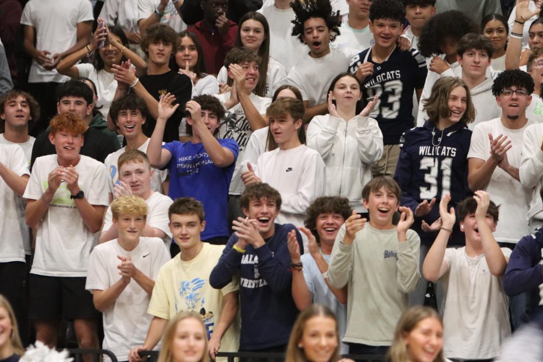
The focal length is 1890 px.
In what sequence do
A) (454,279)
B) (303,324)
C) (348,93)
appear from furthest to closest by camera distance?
(348,93)
(454,279)
(303,324)

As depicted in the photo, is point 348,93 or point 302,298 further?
point 348,93

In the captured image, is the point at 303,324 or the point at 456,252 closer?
the point at 303,324

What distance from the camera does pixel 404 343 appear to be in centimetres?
1033

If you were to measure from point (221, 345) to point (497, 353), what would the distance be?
1968 mm

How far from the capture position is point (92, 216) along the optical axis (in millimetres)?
14666

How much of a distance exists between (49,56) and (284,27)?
315 centimetres

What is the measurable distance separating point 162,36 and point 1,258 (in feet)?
10.6

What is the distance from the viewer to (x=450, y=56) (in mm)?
17350

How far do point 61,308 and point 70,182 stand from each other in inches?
43.9

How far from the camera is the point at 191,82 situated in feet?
57.1

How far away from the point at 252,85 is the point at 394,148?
146 cm

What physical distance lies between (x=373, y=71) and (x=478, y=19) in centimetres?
301

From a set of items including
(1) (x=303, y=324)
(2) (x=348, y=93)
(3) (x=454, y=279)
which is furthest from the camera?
(2) (x=348, y=93)

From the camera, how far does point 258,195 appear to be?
1317 cm

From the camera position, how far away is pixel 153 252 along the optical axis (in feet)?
45.7

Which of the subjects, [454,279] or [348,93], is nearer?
[454,279]

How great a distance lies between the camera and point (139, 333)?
13560 millimetres

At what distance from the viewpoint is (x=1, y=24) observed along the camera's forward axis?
68.7 feet

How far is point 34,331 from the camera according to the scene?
16.5 metres

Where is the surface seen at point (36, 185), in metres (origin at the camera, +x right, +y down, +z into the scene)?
(-1.85, 0.04, 14.88)

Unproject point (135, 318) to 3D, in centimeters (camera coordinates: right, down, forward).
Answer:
(-98, 100, 1363)

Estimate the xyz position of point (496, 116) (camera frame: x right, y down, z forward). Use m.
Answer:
(1.93, -0.55, 16.14)
